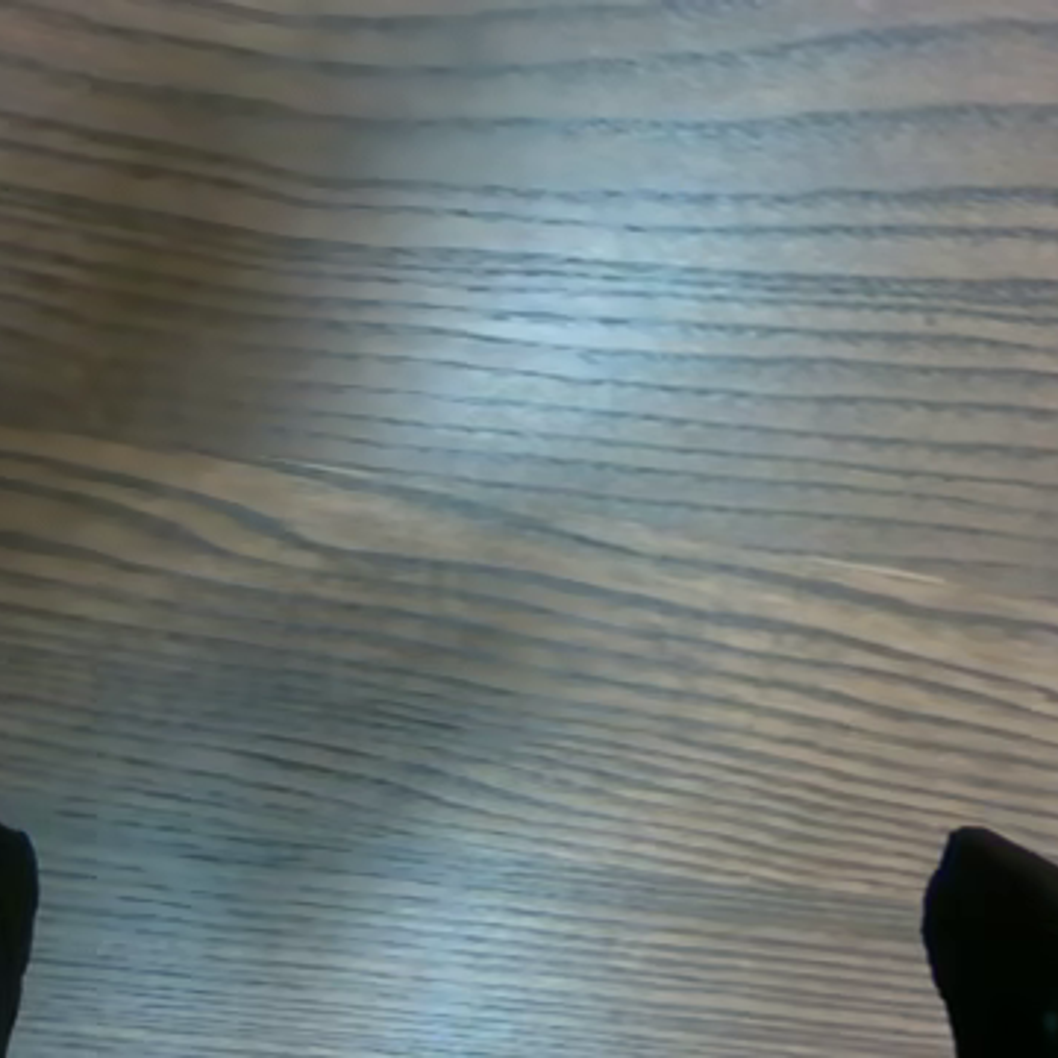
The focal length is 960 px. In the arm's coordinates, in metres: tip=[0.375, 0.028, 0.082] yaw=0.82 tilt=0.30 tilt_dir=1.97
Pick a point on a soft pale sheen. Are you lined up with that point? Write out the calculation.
Soft pale sheen: at (556, 327)
Where the gripper would land: (407, 618)
Error right in the image ≈ 0.027 m
Error up in the image ≈ 0.056 m
Image right, in the arm's axes = (cos(yaw), sin(yaw)) = (cos(0.82), sin(0.82)) = (0.682, 0.731)
Image up, in the arm's axes = (-sin(yaw), cos(yaw)) = (-0.731, 0.682)
Move = error right * image right + error up * image up = 0.027 * (0.682, 0.731) + 0.056 * (-0.731, 0.682) = (-0.023, 0.058) m
New position = tip + move = (0.375, 0.028) + (-0.023, 0.058) = (0.352, 0.086) m
Distance to move = sqrt((-0.023)^2 + 0.058^2) = 0.062 m
Lined up (within 0.02 m)? 0.062 >= 0.02, so no
